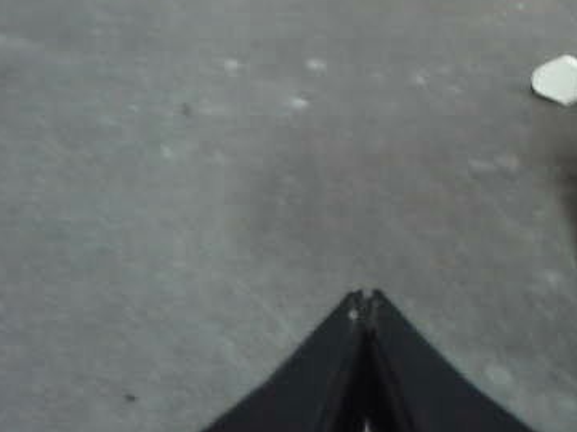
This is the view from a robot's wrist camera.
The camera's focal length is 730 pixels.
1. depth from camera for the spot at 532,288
The camera sees the spot at 532,288 at a depth of 33.9cm.
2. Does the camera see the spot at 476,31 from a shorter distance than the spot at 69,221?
no
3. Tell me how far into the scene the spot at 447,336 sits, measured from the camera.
The camera's distance to the spot at 447,336 comes out to 31.4cm.
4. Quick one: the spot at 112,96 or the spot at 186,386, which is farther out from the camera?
Of the spot at 186,386 and the spot at 112,96, the more distant from the viewpoint is the spot at 112,96.
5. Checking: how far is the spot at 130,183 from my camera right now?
The distance between the lens and the spot at 130,183 is 41.7cm.
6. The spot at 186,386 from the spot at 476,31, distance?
The 3D distance between the spot at 186,386 and the spot at 476,31 comes to 46.0cm.
